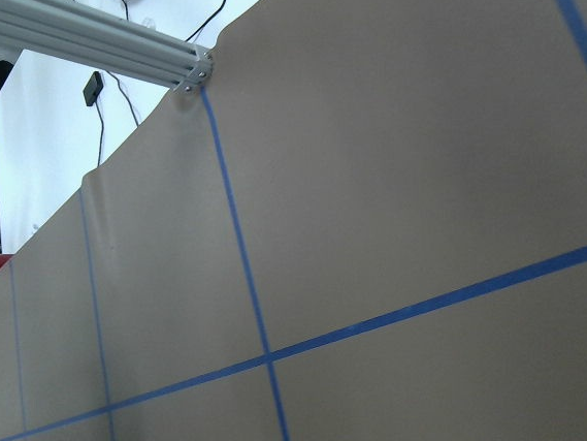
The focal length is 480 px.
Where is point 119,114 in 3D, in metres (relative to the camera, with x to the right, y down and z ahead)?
(-0.373, -0.228, 1.026)

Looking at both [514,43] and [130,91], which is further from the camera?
[130,91]

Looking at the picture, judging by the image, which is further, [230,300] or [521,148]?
[230,300]

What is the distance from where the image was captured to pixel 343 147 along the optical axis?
48.2 cm

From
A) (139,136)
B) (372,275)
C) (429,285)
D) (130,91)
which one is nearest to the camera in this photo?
(429,285)

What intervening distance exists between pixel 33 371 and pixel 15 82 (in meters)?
0.94

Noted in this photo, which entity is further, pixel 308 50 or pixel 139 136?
pixel 139 136

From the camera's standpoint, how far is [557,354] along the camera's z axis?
0.34 meters

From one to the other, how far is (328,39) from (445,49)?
5.37 inches

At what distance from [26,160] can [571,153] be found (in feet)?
4.75

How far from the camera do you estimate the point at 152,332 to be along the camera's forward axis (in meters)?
0.71

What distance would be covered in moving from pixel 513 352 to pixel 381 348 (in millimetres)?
120

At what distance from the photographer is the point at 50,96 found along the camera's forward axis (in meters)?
1.29

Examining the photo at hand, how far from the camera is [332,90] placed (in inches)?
19.44

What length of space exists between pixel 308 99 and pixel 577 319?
328 millimetres

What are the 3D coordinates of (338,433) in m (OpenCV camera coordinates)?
(0.045, 0.211, 0.474)

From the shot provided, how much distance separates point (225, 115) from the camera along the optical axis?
613mm

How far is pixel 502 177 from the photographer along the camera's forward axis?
1.225ft

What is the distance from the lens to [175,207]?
2.244ft

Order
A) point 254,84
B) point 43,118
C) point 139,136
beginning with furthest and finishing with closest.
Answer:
point 43,118
point 139,136
point 254,84

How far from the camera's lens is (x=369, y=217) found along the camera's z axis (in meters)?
0.46

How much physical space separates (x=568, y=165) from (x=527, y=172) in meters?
0.03

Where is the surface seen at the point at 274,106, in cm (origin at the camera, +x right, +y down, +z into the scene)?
(-2.1, -13.2, 55.2)
